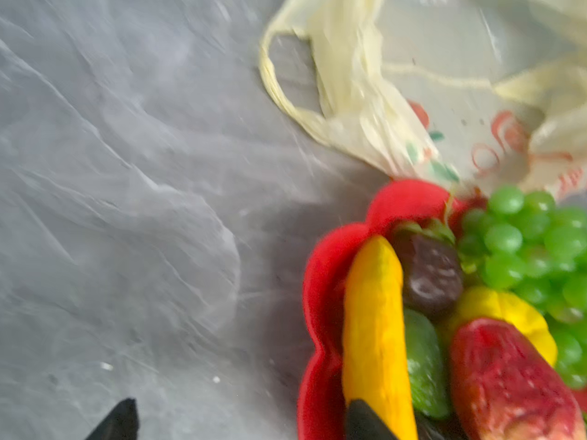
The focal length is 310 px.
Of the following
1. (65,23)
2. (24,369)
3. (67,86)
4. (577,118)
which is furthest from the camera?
(577,118)

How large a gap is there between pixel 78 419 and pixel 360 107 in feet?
0.923

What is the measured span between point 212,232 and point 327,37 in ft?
0.669

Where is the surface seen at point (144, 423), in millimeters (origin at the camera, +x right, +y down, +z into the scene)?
(-89, 114, 167)

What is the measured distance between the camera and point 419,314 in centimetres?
20.4

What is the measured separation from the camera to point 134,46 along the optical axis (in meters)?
0.269

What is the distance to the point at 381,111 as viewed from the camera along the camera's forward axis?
25.9 centimetres

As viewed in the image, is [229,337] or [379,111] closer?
[229,337]

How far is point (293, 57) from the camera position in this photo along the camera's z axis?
0.331 metres

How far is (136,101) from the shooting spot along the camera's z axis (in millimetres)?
249

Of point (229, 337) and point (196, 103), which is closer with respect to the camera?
point (229, 337)

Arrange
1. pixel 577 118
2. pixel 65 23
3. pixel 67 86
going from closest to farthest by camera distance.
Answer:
pixel 67 86, pixel 65 23, pixel 577 118

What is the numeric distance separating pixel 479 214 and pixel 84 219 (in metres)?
0.279

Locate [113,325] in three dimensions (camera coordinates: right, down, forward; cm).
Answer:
(-11.6, 6.4, 18.1)

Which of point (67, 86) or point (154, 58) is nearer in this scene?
point (67, 86)

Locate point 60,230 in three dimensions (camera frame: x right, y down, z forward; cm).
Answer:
(-16.0, 0.6, 19.1)

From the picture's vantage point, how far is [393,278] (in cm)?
18.5

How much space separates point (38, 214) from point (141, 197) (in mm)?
68

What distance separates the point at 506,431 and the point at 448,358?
41 millimetres

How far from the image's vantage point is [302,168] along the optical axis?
0.920ft

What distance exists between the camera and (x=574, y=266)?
0.223m

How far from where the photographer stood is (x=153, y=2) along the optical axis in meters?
0.297

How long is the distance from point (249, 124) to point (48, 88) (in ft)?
0.538
